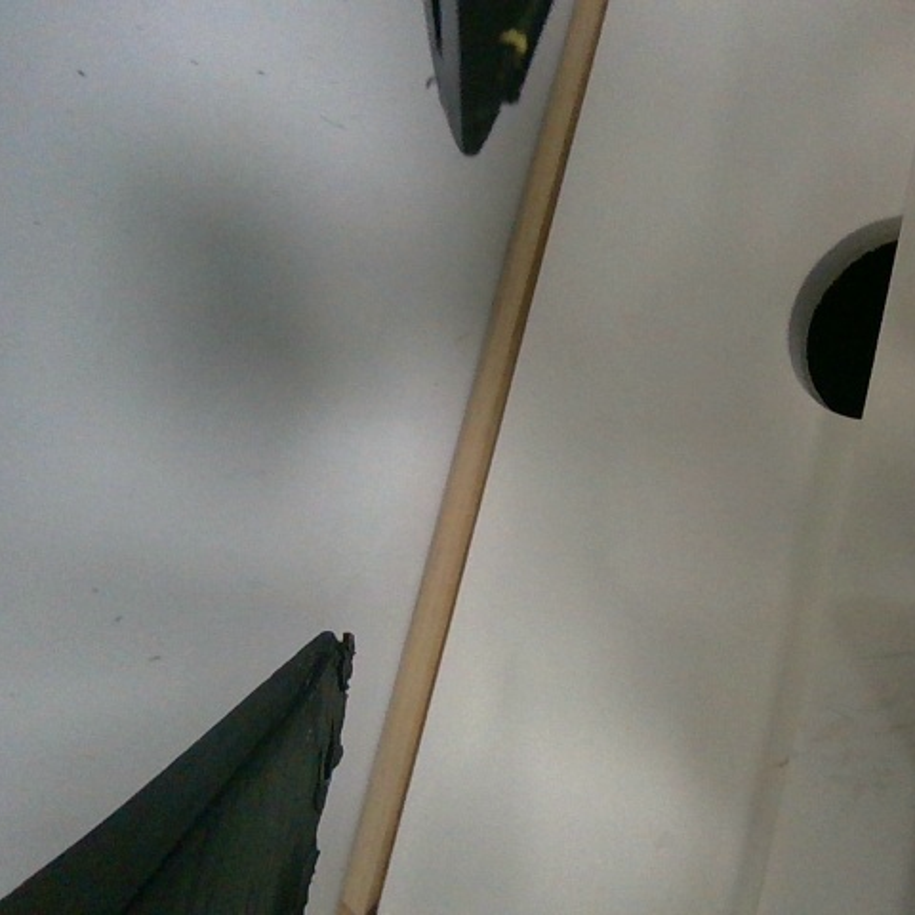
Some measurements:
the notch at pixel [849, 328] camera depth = 148mm
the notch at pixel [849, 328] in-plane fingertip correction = 47mm right, 19mm up
